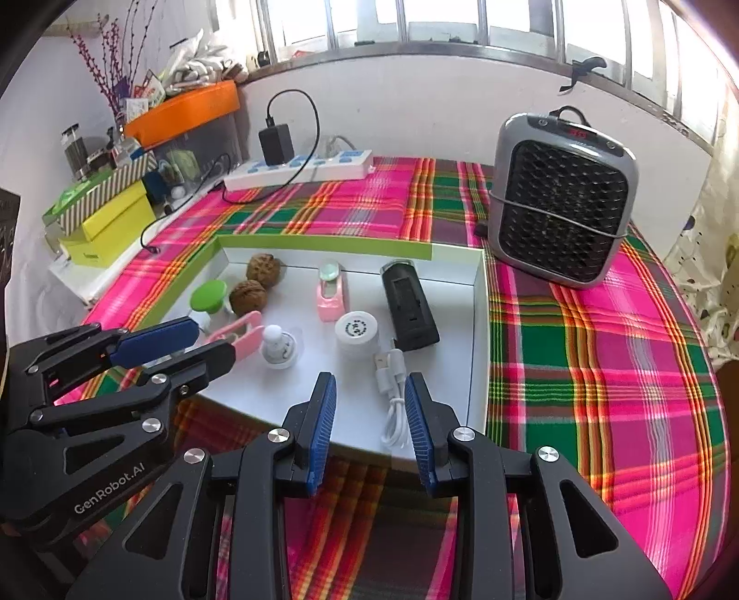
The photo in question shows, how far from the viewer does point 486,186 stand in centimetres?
34.4

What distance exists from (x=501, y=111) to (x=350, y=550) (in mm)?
572

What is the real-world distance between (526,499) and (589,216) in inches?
7.38

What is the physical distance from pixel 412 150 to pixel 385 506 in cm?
53.4

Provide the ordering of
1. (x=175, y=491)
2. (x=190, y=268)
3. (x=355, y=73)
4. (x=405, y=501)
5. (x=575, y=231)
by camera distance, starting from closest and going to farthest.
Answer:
(x=175, y=491), (x=405, y=501), (x=575, y=231), (x=190, y=268), (x=355, y=73)

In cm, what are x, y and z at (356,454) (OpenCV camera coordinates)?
(-0.5, 6.5, 11.7)

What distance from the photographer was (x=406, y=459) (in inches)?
4.09

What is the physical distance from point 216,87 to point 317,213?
0.403m

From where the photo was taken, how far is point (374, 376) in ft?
0.553

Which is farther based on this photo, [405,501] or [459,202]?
[459,202]

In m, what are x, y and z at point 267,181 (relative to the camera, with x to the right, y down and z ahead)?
(-0.161, -0.206, 0.403)

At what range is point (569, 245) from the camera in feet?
0.560

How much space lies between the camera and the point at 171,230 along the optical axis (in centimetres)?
35.9

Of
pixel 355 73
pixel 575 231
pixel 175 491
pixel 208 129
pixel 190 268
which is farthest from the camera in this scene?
pixel 208 129

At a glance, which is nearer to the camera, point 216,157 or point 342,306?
point 342,306

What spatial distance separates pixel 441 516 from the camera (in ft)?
0.362

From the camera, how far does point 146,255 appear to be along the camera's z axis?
1.039 feet

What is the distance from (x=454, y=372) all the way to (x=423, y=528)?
9.2cm

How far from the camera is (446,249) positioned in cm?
19.2

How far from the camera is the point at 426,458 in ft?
0.246

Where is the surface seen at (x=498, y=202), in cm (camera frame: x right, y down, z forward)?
(10.1, -8.3, 19.1)

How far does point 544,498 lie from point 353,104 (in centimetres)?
58.6

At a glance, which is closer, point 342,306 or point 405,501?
point 405,501
